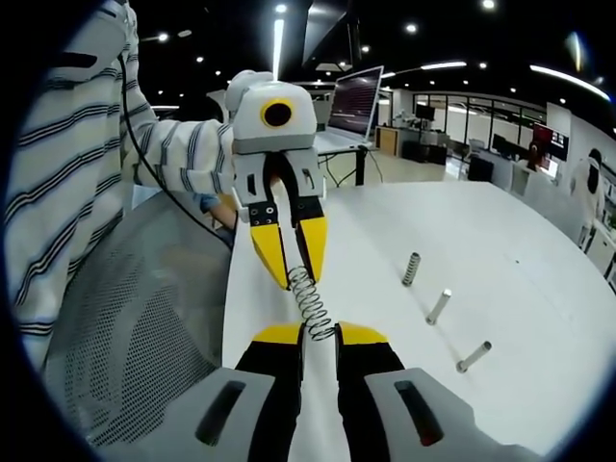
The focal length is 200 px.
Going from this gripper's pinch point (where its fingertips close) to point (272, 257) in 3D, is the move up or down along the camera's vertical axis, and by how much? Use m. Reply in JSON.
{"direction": "up", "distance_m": 0.046}

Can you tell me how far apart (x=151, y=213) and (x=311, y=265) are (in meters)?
0.268

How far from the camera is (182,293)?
0.235 metres

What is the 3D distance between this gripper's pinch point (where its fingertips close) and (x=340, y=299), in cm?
15.6

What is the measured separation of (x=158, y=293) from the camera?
0.196 meters

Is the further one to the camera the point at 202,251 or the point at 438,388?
the point at 202,251

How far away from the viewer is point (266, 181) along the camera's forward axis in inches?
6.82

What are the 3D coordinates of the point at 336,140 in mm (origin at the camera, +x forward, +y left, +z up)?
(602, -64, 303)

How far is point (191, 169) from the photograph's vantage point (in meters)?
0.247

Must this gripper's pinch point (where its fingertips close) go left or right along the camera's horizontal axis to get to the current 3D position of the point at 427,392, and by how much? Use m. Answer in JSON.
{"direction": "right", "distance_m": 0.031}

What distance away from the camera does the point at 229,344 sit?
0.214 m

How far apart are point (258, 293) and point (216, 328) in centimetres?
8.8

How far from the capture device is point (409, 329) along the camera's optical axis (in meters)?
0.223

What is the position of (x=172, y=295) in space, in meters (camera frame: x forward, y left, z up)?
(0.217, 0.195, -0.083)

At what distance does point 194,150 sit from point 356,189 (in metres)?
0.499

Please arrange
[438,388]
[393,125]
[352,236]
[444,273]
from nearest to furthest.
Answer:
1. [438,388]
2. [444,273]
3. [352,236]
4. [393,125]

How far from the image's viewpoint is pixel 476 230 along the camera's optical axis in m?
0.407

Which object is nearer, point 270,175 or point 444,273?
point 270,175

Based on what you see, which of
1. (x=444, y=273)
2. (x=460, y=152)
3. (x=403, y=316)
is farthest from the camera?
(x=460, y=152)

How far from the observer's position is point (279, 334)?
3.55 inches

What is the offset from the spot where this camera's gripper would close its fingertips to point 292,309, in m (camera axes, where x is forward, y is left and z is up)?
(0.138, 0.037, -0.041)

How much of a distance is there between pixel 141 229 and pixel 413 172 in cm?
388.4

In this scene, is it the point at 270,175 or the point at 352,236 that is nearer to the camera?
the point at 270,175

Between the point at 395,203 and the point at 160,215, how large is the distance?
0.548 meters

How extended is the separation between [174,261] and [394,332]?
0.323m

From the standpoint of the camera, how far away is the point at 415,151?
162.26 inches

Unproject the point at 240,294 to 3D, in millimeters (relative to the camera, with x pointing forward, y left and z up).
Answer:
(287, 117, -91)
